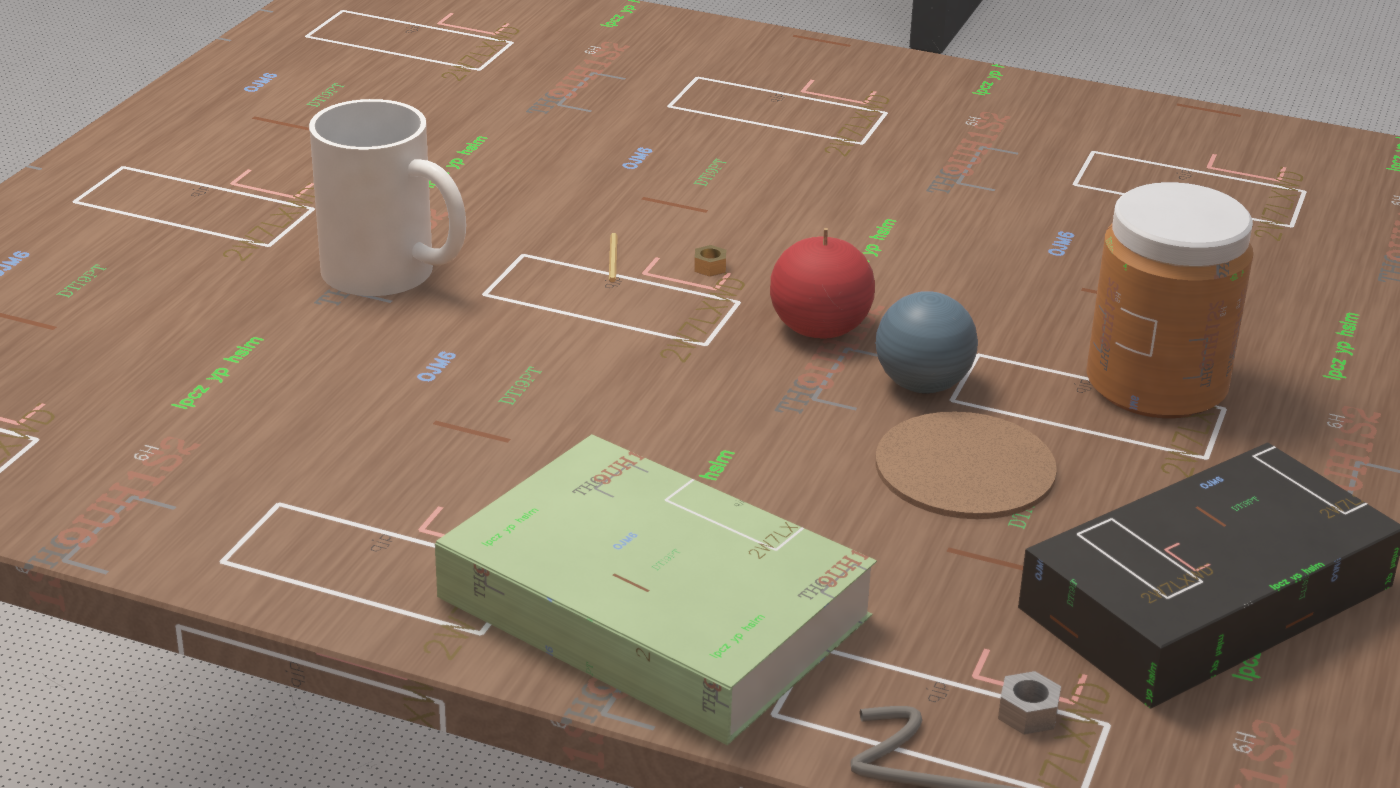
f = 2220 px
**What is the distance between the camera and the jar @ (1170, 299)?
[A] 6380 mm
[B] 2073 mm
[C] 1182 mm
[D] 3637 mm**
C

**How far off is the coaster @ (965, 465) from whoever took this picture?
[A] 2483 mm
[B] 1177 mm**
B

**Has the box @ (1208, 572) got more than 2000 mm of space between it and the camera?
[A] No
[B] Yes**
A

